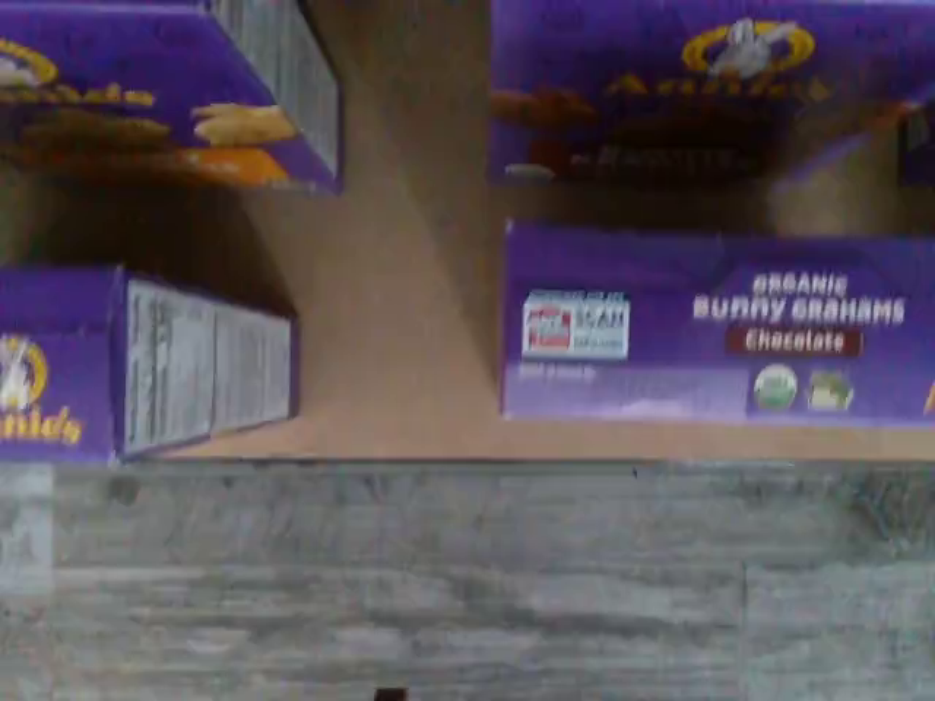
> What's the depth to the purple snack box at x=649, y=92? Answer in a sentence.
The purple snack box at x=649, y=92 has a depth from the camera of 27.2 centimeters.
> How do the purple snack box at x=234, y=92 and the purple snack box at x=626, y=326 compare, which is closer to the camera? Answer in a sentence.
For the purple snack box at x=234, y=92 versus the purple snack box at x=626, y=326, closer to the camera is the purple snack box at x=626, y=326.
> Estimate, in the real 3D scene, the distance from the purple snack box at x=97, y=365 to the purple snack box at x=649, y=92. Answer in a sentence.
The estimated distance from the purple snack box at x=649, y=92 to the purple snack box at x=97, y=365 is 17.7 centimeters.
